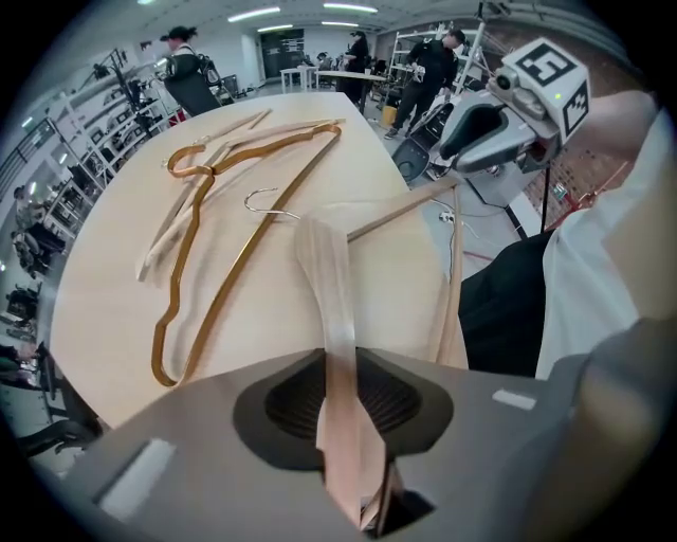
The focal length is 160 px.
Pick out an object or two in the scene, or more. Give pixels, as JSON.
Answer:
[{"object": "gold metal hanger", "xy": [157, 351]}]

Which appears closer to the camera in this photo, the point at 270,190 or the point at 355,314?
the point at 355,314

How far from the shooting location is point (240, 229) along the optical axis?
5.57 inches

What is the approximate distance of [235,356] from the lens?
0.103 m

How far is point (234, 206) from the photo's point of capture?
0.151m

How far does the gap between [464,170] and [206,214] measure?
0.292 m

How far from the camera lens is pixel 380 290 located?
0.136m

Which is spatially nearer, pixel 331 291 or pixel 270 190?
pixel 331 291

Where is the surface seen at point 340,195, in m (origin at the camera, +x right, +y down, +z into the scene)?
(0.003, -0.087, 0.177)

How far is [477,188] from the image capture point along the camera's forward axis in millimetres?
1411

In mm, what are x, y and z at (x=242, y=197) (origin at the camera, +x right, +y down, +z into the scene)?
(-107, -82, 157)

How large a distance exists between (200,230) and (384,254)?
0.639 feet

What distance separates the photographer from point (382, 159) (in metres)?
0.221

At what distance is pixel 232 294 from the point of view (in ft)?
0.392

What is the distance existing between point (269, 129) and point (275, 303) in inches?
12.29

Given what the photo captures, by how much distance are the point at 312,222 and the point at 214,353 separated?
136 mm

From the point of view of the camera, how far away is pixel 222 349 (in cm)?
10.2

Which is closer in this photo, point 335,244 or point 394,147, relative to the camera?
point 335,244
